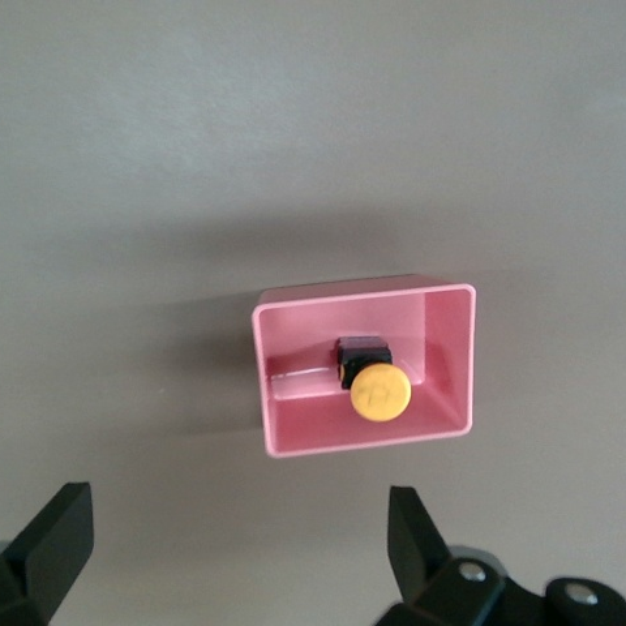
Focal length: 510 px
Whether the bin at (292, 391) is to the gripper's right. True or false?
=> true
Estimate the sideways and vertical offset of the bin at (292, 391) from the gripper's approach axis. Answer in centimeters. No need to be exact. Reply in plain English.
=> Aligning the claw with the bin at (292, 391) in the tool frame takes 2 cm to the right and 3 cm down.
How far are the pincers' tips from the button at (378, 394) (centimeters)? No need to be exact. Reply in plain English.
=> Right now, the button at (378, 394) is 18 cm from the gripper tips.
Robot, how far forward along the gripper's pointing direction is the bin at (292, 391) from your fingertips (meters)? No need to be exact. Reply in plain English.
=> The gripper's remaining advance to be level with the bin at (292, 391) is 0.24 m.
